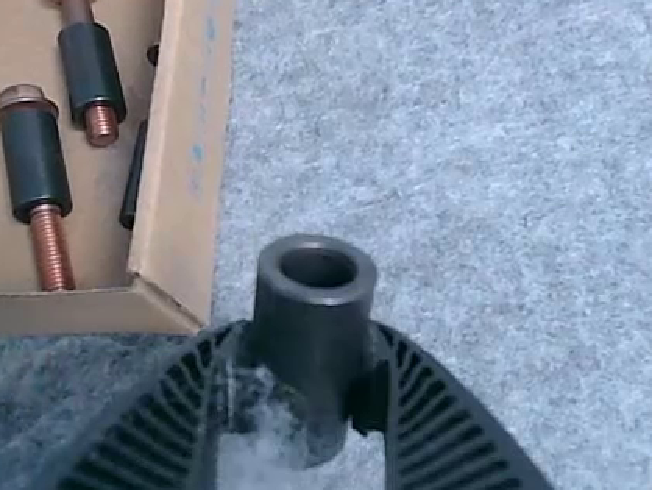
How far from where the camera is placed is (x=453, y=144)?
22.6cm

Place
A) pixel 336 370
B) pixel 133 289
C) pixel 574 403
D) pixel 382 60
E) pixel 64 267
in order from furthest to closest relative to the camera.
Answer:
pixel 382 60, pixel 64 267, pixel 574 403, pixel 133 289, pixel 336 370

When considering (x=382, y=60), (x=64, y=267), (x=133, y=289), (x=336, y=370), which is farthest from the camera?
(x=382, y=60)

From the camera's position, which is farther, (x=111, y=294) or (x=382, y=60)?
(x=382, y=60)

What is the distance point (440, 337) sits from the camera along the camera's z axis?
205mm

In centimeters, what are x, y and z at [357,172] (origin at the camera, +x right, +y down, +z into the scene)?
(1.0, -2.4, 22.7)

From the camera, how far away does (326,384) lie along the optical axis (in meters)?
0.117

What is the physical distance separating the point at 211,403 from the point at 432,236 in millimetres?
123

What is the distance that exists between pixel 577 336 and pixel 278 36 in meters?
0.143

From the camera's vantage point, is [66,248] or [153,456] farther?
[66,248]

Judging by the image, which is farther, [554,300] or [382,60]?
[382,60]

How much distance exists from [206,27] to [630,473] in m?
0.176

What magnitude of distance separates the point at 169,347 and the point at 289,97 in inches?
3.62

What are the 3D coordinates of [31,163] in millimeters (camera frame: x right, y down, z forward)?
(-93, -26, 223)

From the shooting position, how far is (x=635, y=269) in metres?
0.205

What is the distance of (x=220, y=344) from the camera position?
11.9cm

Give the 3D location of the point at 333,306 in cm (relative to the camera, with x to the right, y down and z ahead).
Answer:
(0.1, 0.9, 10.8)

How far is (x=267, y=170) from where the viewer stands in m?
0.231

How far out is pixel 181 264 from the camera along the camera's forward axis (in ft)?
0.625

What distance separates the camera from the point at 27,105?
9.05 inches

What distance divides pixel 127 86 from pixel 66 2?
0.037 metres

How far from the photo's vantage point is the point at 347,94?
9.36 inches
